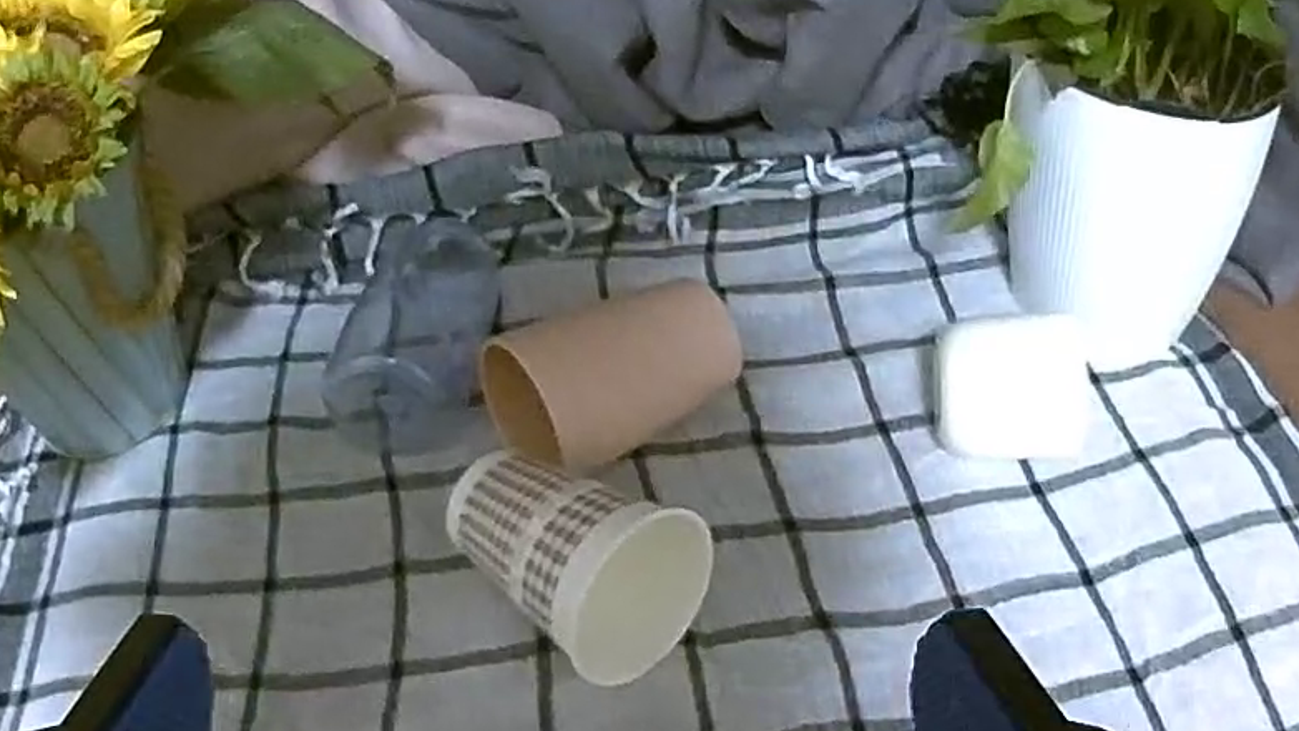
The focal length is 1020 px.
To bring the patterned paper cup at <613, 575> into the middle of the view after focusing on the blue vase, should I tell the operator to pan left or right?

right

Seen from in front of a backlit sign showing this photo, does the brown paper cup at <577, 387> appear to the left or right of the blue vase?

right

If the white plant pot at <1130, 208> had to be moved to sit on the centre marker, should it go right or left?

left

